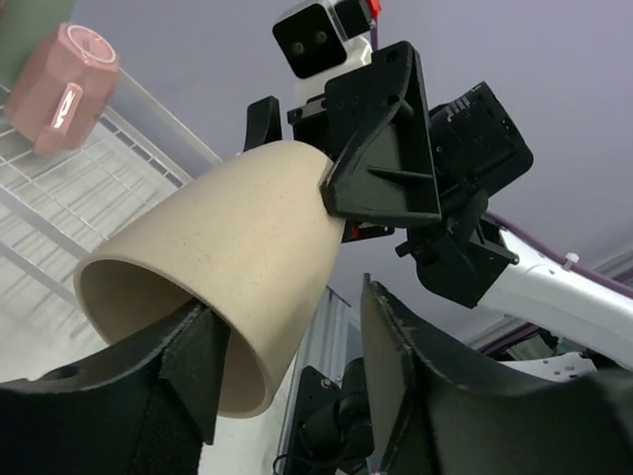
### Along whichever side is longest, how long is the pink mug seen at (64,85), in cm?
Approx. 12.8 cm.

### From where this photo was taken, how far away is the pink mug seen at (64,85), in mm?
Approx. 406 mm.

